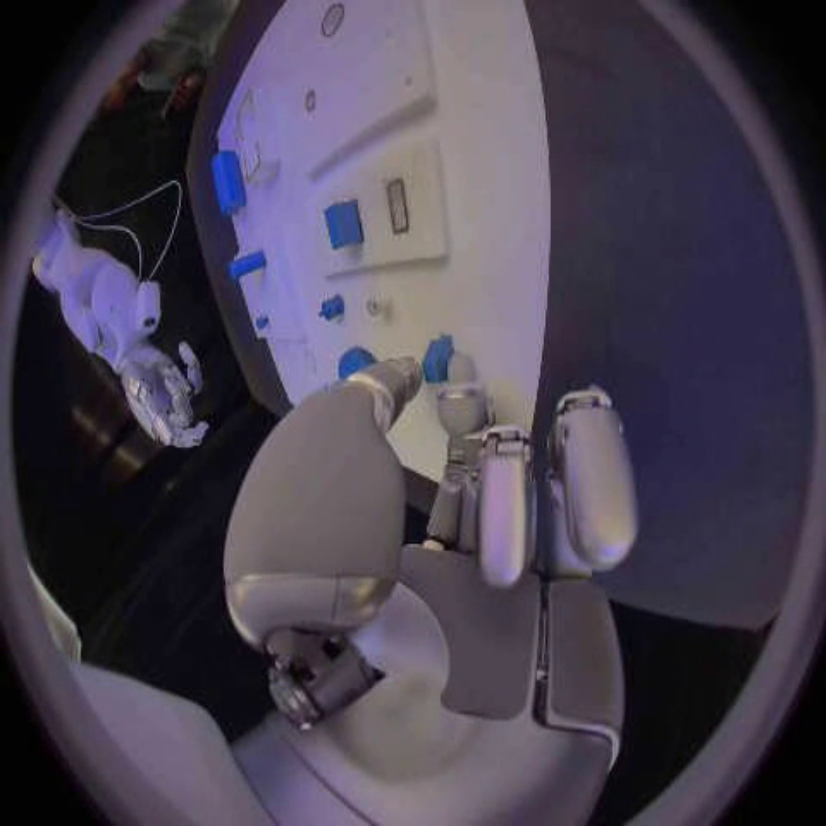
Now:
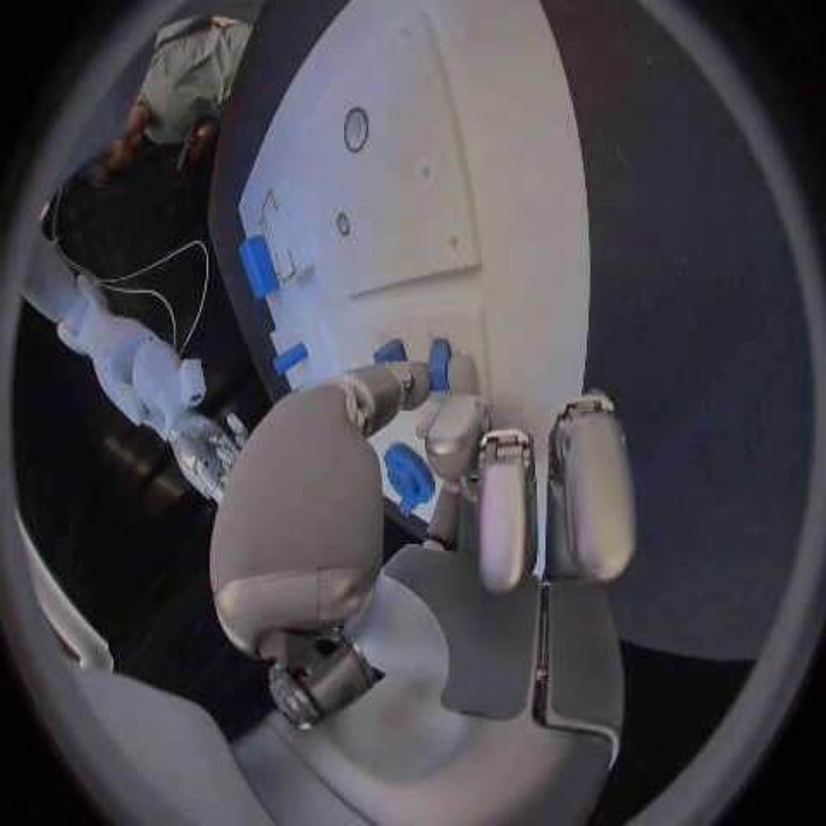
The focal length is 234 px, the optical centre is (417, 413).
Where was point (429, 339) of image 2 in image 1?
[382, 189]
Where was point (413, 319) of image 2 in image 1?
[368, 172]
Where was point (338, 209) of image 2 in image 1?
[308, 87]
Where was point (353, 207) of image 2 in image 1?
[322, 83]
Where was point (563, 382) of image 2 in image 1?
[528, 209]
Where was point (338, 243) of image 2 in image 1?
[304, 123]
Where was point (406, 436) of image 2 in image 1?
[359, 335]
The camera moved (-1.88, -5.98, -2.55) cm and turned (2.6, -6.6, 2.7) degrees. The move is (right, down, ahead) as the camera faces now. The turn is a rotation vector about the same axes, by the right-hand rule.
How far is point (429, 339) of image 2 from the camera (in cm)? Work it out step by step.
Match in image 1: (382, 189)
Lens distortion: too large to triangulate
Depth by eye ~ 14.0 cm
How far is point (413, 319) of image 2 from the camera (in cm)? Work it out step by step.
Match in image 1: (368, 172)
Lens distortion: too large to triangulate
Depth by eye ~ 14.0 cm
